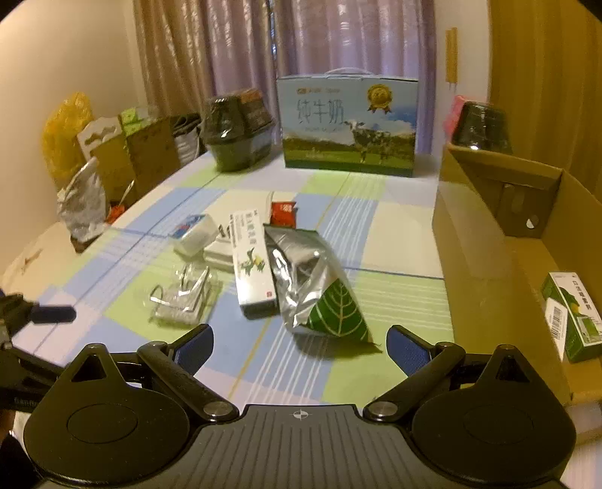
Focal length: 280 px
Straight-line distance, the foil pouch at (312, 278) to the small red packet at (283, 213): 17.4 cm.
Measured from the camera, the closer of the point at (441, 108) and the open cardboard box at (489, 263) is the open cardboard box at (489, 263).
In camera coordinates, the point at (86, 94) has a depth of 113.6 cm.
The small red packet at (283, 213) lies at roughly 41.4 cm from the camera.
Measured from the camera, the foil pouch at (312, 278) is 26.9 cm away.
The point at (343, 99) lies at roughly 45.9 cm from the camera.
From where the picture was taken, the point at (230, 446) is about 4.5 cm away.
